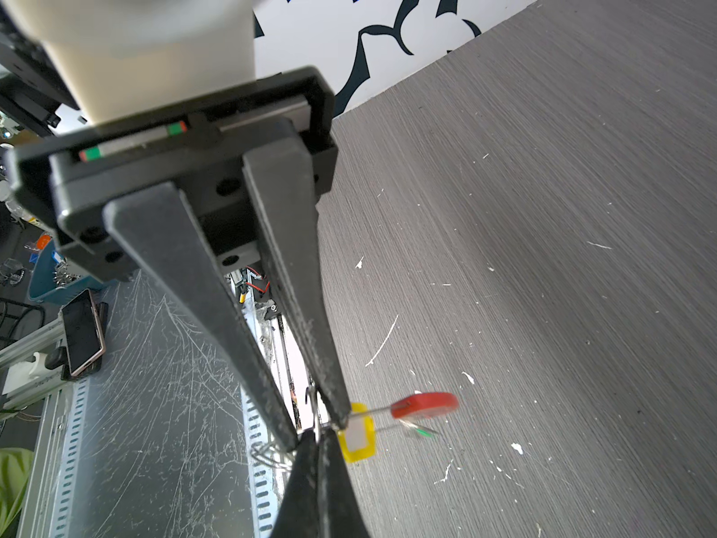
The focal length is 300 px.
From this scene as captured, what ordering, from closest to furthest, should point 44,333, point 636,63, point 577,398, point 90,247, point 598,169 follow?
point 90,247 < point 577,398 < point 598,169 < point 636,63 < point 44,333

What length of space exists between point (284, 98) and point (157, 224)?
0.061 metres

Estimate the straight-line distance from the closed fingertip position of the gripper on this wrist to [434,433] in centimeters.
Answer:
31.0

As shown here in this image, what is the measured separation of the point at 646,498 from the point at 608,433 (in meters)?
0.049

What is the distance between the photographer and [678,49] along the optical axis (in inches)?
19.03

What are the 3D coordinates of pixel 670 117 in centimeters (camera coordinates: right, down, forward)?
(38.8, -18.0, 44.4)

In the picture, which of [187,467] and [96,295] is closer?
[187,467]

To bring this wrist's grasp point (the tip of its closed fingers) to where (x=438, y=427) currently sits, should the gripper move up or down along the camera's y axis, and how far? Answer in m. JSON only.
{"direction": "down", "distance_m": 0.119}

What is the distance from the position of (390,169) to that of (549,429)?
39.6 centimetres

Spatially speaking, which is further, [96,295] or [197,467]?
[96,295]

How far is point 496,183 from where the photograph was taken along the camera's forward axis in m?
0.468

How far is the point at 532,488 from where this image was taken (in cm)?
32.1

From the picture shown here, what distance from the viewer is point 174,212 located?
0.257ft

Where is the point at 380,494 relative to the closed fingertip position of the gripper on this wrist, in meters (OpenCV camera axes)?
(0.036, 0.189, 0.253)

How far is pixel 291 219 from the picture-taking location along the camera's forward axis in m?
0.090

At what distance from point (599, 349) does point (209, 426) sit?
500mm

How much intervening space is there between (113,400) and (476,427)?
58.4 centimetres

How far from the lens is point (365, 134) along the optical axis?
581 mm

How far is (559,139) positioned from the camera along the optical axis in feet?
1.549

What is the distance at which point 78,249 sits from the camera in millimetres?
82

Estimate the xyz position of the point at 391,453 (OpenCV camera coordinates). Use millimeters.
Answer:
(36, 203, 359)

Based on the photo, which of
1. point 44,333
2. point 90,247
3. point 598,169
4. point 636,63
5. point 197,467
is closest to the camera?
point 90,247

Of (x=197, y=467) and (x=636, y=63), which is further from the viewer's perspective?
(x=636, y=63)

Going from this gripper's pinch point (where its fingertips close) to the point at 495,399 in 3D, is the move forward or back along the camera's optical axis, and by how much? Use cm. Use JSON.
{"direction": "forward", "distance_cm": 26.6}

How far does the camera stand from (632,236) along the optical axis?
1.300 ft

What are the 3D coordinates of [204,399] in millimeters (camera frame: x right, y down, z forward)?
(-243, 192, 440)

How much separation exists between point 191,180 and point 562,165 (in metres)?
0.502
